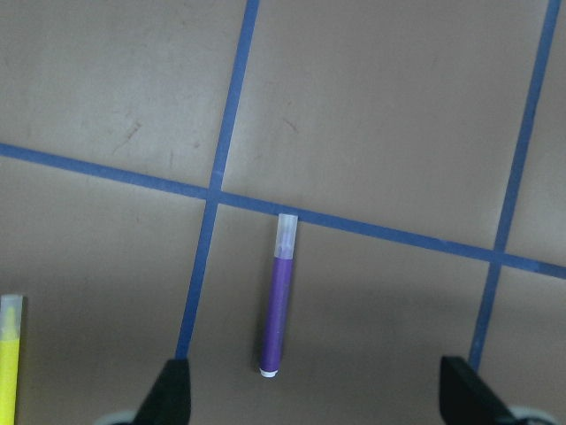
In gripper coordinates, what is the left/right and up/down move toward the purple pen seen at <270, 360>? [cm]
left: 2.5 centimetres, down: 7.8 centimetres
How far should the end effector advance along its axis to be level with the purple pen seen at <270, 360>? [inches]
~6.4 inches
